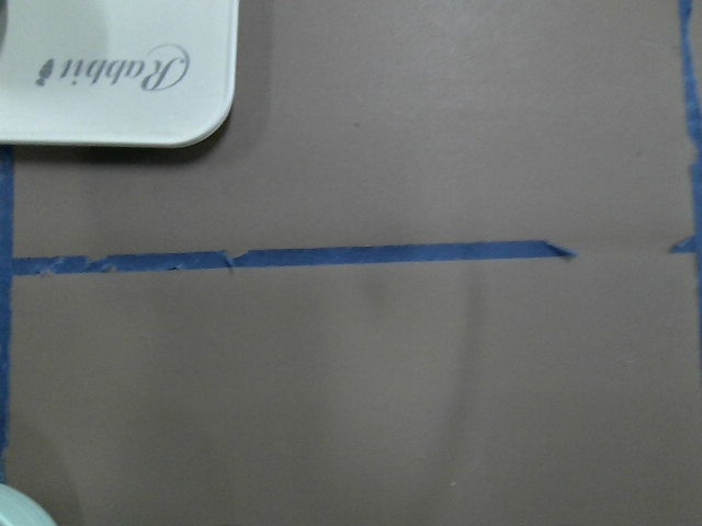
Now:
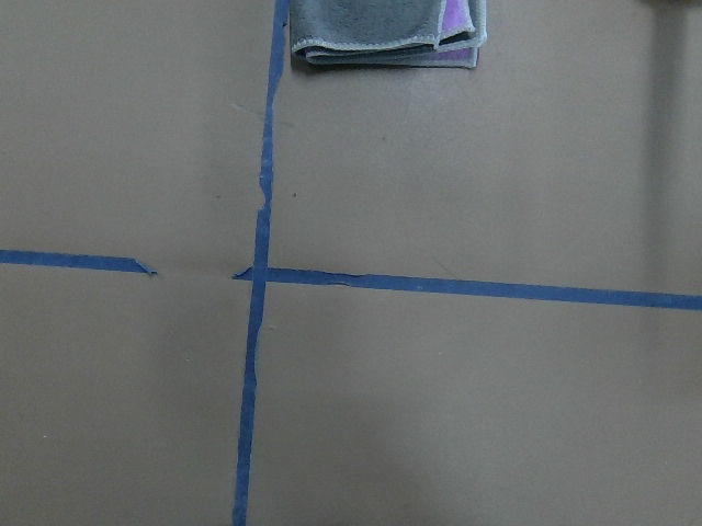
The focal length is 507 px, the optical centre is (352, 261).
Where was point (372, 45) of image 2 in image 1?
out of view
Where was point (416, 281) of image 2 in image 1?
out of view
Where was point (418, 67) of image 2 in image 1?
out of view
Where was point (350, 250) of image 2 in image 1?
out of view
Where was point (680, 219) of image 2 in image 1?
out of view
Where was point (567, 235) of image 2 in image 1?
out of view
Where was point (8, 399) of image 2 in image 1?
[322, 451]
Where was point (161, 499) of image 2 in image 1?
out of view
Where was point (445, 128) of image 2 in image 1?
out of view
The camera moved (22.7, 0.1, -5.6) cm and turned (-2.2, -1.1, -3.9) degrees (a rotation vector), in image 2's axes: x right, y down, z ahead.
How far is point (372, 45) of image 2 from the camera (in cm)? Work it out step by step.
Match in image 1: out of view, so can't triangulate
Estimated depth ≈ 34.2 cm
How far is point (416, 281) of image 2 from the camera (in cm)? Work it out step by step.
Match in image 1: out of view, so can't triangulate
Estimated depth ≈ 35.5 cm
